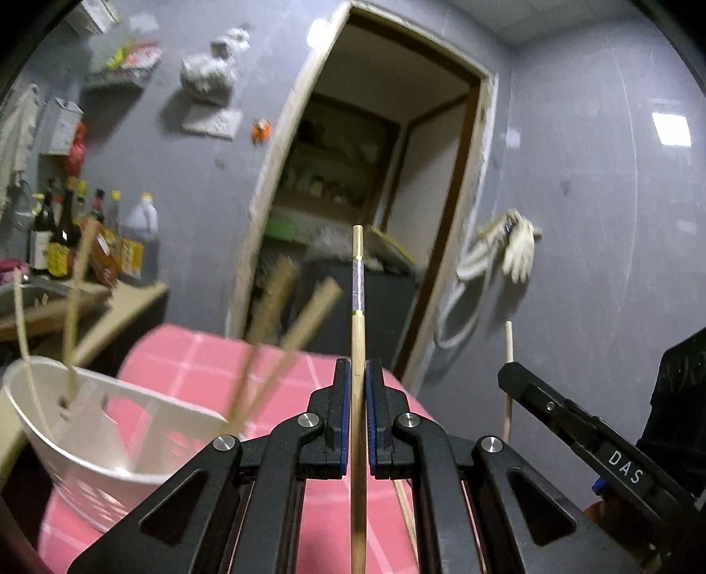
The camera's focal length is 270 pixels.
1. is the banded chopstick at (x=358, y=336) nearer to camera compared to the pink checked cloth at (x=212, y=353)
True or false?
True
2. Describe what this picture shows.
A black gripper holds a thin wooden stick upright in front of a pink checked surface with a white basket on it, in a grey-walled room with an open doorway and bottles on a counter.
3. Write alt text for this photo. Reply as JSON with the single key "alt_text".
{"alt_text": "Black gripper jaws pinching a wooden stick upright, with a white basket, a pink checked surface and an open doorway behind"}
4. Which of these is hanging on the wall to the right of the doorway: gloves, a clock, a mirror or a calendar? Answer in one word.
Gloves
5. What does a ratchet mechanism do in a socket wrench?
Lets it drive in one direction only
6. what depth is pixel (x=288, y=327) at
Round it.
68 inches
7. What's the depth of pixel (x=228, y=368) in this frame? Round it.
15 inches
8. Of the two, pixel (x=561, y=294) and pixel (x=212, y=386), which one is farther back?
Pixel (x=561, y=294)
